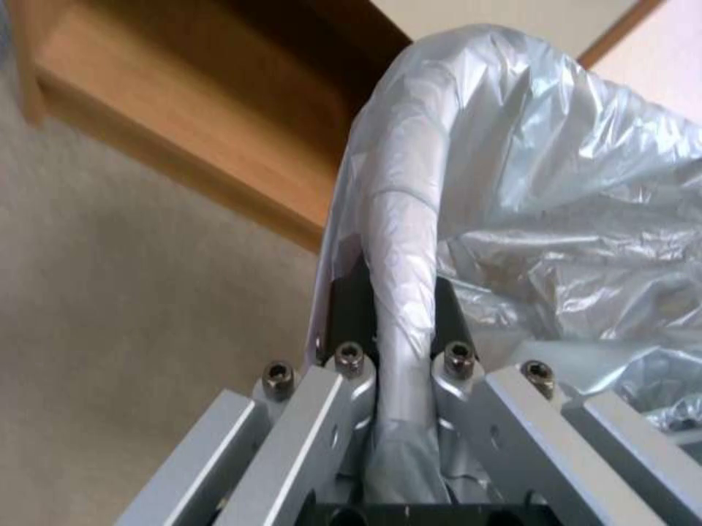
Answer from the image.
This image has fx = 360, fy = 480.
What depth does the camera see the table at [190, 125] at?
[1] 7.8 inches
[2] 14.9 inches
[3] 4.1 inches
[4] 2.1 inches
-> 2
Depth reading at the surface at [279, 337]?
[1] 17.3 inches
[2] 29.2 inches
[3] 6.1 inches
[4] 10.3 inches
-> 1
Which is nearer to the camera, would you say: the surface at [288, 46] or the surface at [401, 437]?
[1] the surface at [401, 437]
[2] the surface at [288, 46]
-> 1
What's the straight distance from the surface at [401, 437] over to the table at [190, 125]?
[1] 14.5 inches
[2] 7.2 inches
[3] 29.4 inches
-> 1
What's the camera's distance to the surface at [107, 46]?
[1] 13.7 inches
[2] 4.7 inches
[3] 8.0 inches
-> 1
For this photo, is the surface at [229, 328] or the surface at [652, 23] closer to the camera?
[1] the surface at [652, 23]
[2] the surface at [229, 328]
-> 1
